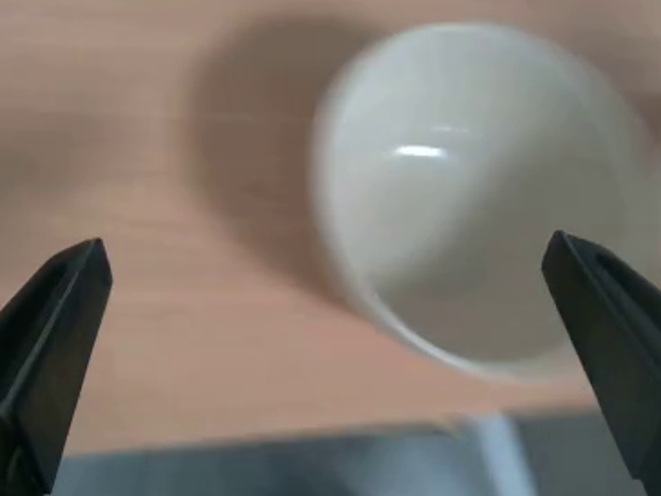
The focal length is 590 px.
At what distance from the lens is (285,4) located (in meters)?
0.32

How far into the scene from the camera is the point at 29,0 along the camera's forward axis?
0.922 feet

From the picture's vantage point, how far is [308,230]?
0.30m

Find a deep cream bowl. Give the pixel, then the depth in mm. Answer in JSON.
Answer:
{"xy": [477, 194], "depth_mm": 311}

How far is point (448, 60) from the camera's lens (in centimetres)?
27.9

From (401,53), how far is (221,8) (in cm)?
10.5

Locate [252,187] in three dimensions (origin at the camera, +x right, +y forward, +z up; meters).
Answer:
(-0.039, 0.293, 0.030)

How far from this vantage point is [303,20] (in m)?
0.32

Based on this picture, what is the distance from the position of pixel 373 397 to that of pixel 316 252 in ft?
0.25

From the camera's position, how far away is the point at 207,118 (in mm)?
295

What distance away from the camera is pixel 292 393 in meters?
0.28

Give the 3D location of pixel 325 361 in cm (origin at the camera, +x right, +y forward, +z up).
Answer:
(-0.3, 28.6, -5.5)

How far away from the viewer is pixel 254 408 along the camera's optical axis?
27.0cm

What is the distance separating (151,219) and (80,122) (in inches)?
2.27

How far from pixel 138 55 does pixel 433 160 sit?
158 mm
